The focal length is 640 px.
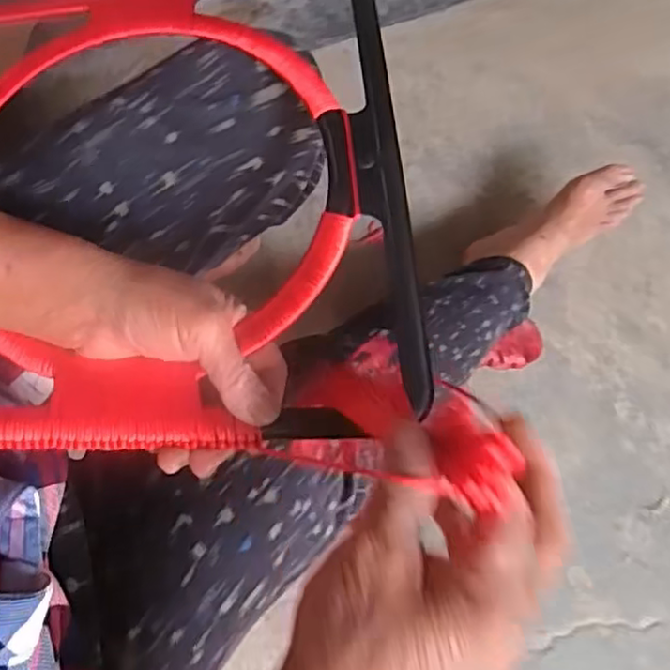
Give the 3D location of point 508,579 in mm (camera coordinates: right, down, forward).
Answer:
(57, 86, 270)

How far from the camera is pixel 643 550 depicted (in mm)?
886

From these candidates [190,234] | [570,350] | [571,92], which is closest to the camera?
[190,234]

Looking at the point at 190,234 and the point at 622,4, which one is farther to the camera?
the point at 622,4

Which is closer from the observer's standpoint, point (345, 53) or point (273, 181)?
point (273, 181)

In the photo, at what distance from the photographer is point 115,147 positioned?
0.38m

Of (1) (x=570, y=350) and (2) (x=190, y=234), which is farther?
(1) (x=570, y=350)

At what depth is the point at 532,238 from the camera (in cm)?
85.1

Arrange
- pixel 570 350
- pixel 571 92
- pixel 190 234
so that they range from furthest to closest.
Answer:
1. pixel 571 92
2. pixel 570 350
3. pixel 190 234

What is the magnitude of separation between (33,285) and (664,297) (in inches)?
34.08

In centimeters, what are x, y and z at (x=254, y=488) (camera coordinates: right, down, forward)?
(-6.2, 10.4, 46.5)

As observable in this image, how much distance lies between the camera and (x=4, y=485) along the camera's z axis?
0.31 metres

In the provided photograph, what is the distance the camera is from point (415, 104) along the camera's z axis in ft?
3.16

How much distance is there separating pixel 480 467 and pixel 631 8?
1.05 metres

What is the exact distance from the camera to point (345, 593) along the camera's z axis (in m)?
0.27

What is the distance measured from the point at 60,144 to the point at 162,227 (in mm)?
87

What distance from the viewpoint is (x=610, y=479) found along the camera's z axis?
2.968 ft

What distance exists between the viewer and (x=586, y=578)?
84.7 centimetres

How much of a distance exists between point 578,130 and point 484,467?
878 mm

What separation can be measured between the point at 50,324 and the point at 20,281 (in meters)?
0.03

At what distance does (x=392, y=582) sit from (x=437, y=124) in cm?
82.2

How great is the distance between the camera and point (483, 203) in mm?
962

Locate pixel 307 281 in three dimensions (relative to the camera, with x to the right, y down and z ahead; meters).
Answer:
(-0.019, -0.032, 0.362)
